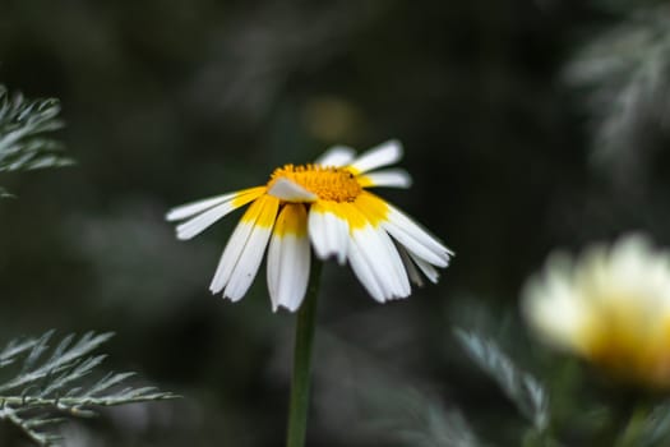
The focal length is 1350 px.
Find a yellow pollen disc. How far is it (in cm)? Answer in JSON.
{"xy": [322, 180], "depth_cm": 23.1}
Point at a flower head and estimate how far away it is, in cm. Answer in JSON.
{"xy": [322, 225], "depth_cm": 21.3}
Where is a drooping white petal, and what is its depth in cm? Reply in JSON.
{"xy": [289, 258], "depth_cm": 21.5}
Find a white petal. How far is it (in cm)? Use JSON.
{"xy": [244, 249], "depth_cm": 22.0}
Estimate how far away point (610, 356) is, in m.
0.255
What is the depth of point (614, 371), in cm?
25.3
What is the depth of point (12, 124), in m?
0.222
